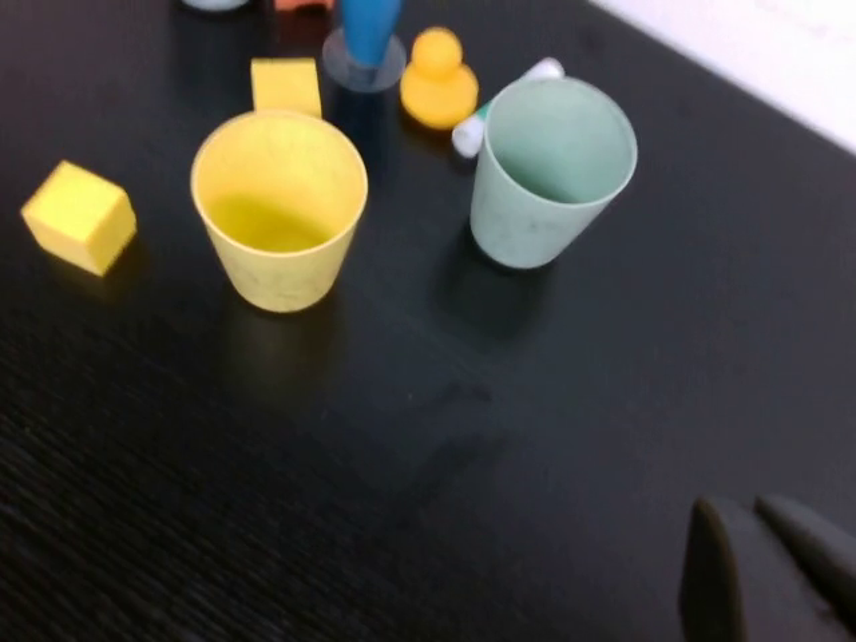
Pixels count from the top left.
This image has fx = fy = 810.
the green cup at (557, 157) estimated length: 4 inches
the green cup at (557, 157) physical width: 3 inches
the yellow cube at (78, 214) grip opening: 2 inches
